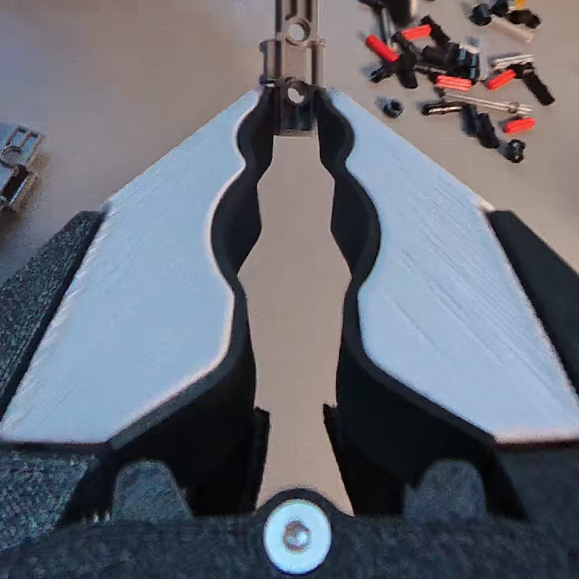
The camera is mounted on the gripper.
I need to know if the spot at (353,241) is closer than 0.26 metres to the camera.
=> Yep
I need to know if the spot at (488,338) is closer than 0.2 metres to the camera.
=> Yep
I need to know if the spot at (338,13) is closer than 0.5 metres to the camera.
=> Yep
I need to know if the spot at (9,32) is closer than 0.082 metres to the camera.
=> Nope
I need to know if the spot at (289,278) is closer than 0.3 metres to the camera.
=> Yep
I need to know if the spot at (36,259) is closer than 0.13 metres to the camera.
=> Yep
